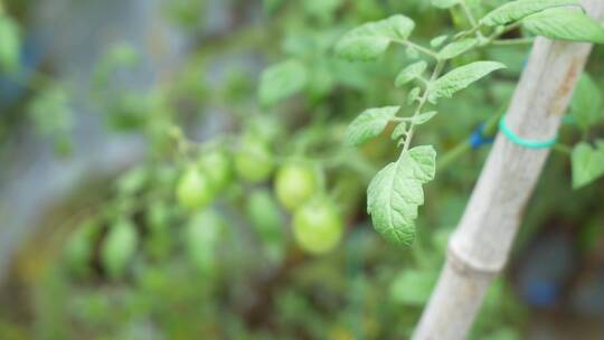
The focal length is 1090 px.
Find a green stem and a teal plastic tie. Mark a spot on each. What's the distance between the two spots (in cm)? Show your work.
Green stem: pixel (423, 102), depth ≈ 44.0 cm
Teal plastic tie: pixel (522, 140), depth ≈ 47.8 cm
Offset in the image plane ≈ 5.0 cm
Depth offset = 47.8 - 44.0 = 3.8 cm
Straight-line distance = √(offset in the image plane² + depth offset²) = √(5.0² + 3.8²) = 6.3 cm
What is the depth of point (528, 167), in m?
0.486
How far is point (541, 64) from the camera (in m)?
0.460
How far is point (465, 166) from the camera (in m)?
0.687
